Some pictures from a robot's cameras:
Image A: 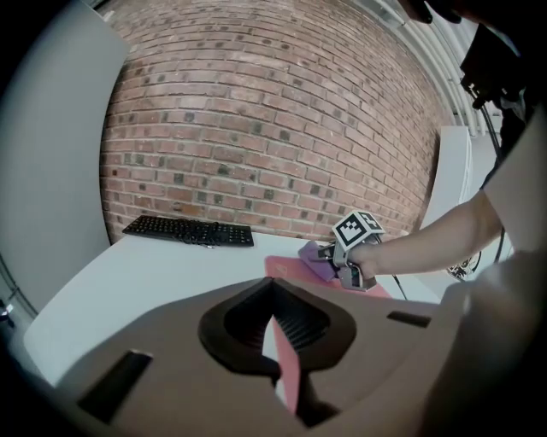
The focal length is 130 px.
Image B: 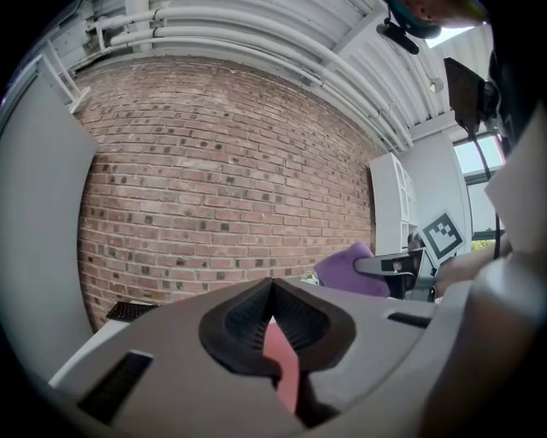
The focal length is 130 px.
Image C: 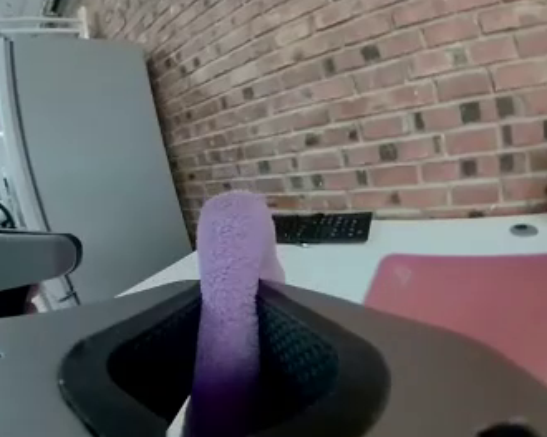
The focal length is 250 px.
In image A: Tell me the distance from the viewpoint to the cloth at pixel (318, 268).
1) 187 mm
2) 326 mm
2

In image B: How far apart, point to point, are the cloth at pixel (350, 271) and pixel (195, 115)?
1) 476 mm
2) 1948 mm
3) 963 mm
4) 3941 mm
3

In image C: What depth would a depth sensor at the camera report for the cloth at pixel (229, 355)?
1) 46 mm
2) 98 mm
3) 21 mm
2

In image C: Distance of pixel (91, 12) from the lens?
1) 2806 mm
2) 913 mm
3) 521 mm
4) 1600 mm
2

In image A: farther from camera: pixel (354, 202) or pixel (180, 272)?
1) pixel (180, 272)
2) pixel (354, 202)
2

